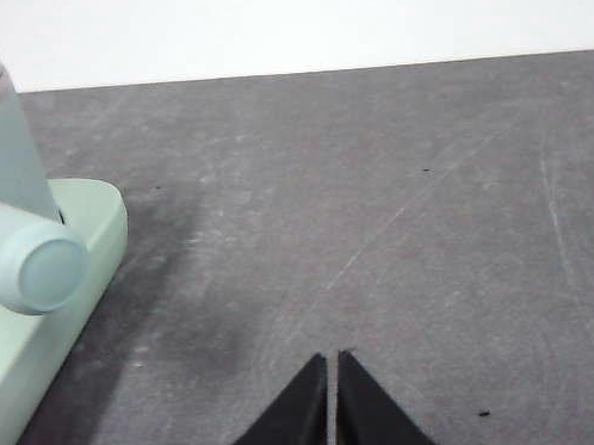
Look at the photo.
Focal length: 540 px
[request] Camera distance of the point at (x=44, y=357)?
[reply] About 244 millimetres from the camera.
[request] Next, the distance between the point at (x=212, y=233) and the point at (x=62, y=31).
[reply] Straight line: 446 millimetres.
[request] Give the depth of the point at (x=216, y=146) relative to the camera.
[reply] Close to 524 millimetres.
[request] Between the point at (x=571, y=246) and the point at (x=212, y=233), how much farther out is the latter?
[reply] The point at (x=212, y=233) sits 57 millimetres further back.
